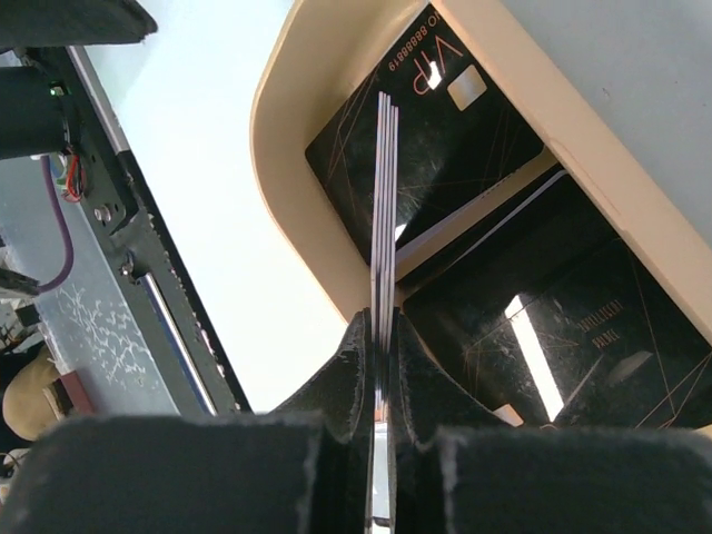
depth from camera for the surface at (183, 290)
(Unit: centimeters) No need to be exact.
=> Around 37cm
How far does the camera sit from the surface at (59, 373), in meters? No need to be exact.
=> Around 0.79m
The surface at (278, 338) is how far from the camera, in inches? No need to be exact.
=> Around 12in
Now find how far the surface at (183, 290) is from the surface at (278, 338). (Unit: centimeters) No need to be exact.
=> Around 11cm
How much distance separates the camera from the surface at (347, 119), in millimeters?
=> Around 173mm
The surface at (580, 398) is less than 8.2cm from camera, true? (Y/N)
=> N
